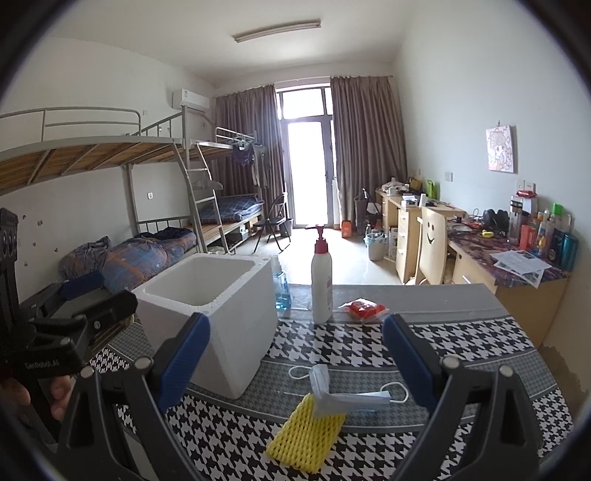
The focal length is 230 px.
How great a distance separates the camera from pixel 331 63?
284.5 centimetres

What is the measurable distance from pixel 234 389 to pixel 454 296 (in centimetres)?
52.3

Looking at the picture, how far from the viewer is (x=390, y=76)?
8.909 feet

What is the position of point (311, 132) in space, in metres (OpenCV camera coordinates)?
(0.275, -2.052, 3.516)

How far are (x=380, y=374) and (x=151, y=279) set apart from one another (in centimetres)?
39.2

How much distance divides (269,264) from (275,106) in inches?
153.12

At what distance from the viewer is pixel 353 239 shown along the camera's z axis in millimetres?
3323

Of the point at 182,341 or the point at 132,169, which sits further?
the point at 132,169

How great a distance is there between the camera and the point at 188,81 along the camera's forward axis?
2662 millimetres

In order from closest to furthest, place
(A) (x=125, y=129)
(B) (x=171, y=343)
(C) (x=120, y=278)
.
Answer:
(B) (x=171, y=343)
(C) (x=120, y=278)
(A) (x=125, y=129)

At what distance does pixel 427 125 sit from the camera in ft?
6.68

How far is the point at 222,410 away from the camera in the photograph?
0.25 metres

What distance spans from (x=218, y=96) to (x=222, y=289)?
4.47 metres

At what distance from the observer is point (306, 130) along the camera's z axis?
3.52 meters

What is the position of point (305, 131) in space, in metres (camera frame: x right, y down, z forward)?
(0.161, -2.087, 3.528)

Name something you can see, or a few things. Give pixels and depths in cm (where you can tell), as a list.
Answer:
- blue spray bottle (281,285): 48.7 cm
- white pump bottle (321,278): 40.8 cm
- yellow foam net sleeve (305,435)
- red packet (366,309): 43.0 cm
- blue face mask (345,404): 21.1 cm
- chair (432,244): 103.8 cm

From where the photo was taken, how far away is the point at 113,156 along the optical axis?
1359 millimetres

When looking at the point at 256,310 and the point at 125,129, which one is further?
the point at 125,129
